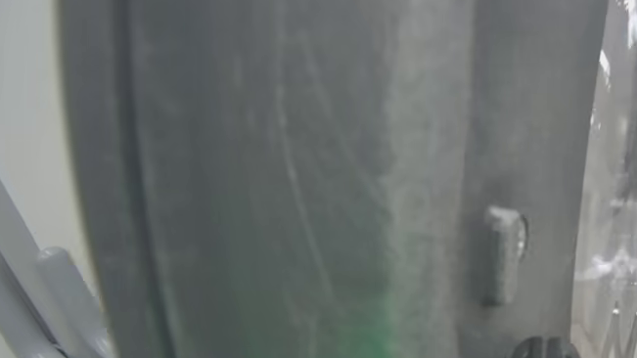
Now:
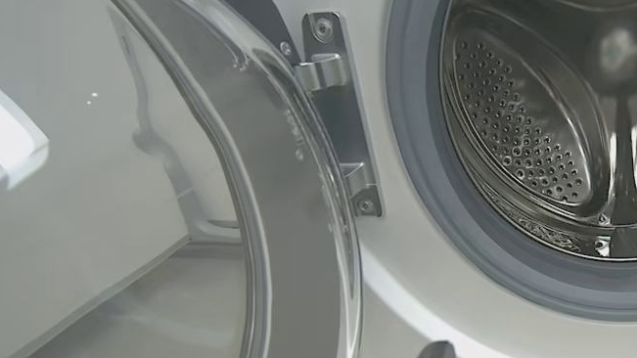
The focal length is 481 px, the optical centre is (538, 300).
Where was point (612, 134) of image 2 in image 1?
out of view
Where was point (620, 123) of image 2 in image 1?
out of view
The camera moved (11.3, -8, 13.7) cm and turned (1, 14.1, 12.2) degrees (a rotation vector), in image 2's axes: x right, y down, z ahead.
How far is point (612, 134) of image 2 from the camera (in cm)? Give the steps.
Same point in image 1: out of view, so can't triangulate
Depth ~ 61.6 cm
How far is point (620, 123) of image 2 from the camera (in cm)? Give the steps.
Same point in image 1: out of view, so can't triangulate
Depth ~ 61.0 cm
